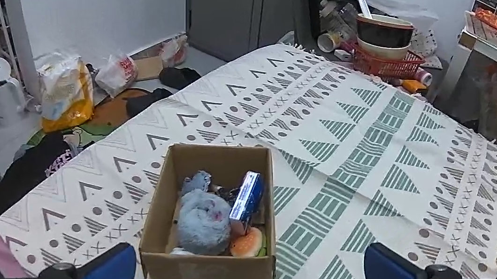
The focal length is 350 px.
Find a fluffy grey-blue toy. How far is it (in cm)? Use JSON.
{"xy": [203, 229], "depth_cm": 43.6}
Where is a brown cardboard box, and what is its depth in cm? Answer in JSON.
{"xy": [201, 274], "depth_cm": 38.6}
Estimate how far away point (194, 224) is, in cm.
43.9
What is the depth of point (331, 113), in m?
0.74
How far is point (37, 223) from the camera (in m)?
0.49
